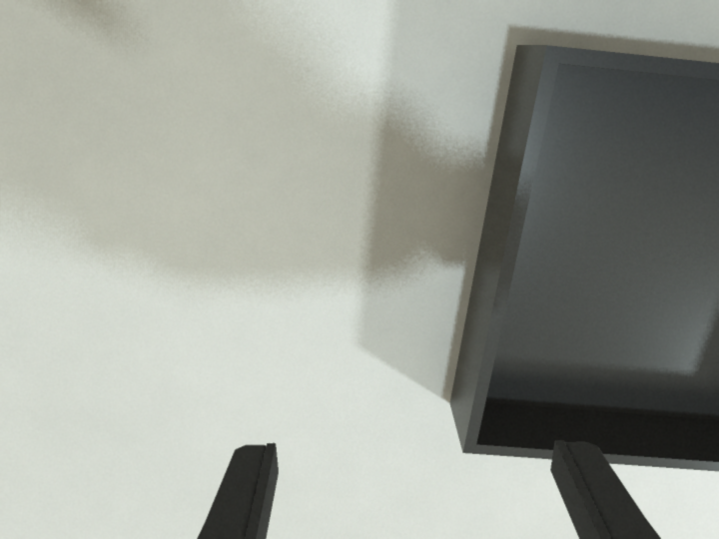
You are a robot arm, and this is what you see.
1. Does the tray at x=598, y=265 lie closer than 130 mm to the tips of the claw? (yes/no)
Yes.
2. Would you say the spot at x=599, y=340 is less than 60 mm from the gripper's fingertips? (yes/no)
No.
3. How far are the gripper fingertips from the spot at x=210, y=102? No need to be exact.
114 mm.
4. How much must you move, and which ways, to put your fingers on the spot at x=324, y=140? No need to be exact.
Left 22 mm, then up 47 mm, then forward 82 mm.
